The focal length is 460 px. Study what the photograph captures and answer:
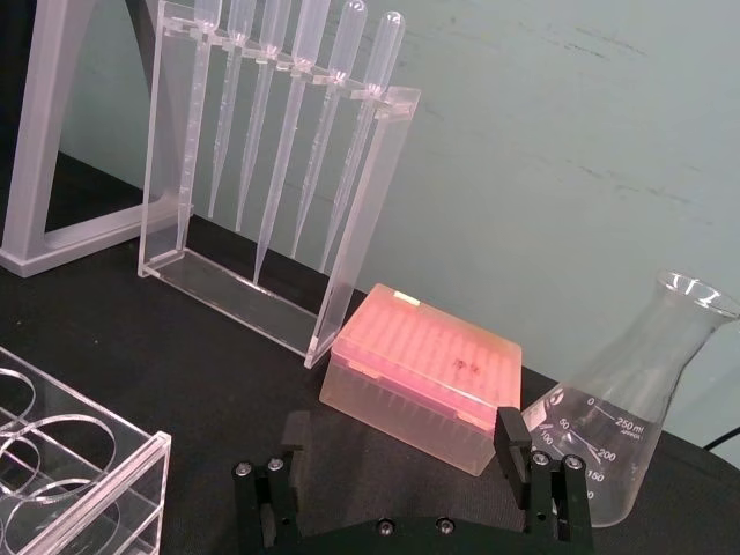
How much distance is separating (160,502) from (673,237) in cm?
66.9

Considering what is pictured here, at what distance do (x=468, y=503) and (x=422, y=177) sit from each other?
0.51m

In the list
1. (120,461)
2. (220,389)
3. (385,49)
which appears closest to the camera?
(120,461)

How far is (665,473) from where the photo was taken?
1.112ft

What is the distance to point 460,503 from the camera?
0.859 ft

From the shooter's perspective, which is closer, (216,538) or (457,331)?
(216,538)

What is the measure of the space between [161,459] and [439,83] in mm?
596

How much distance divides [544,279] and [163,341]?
559 mm

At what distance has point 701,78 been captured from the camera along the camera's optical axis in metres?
0.52

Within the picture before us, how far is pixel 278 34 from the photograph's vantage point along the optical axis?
0.26 metres

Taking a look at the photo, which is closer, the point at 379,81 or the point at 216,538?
the point at 216,538

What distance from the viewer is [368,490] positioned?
0.824 ft

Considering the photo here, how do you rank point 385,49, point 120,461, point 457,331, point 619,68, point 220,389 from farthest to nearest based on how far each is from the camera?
point 619,68 > point 457,331 > point 220,389 > point 385,49 > point 120,461

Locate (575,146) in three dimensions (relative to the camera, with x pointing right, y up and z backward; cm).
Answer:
(27.1, 17.4, -59.6)

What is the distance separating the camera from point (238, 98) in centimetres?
72.0

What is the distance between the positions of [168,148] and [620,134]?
1.753 ft

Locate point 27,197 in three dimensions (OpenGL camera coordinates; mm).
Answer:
(-221, 53, -292)

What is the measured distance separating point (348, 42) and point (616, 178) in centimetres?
49.6

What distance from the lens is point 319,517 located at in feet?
0.76

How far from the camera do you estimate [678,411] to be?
70.7 centimetres

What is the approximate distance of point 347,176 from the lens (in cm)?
28.3

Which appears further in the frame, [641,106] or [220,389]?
[641,106]

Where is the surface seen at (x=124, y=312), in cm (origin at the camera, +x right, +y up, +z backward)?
(-16.8, -2.4, -31.1)
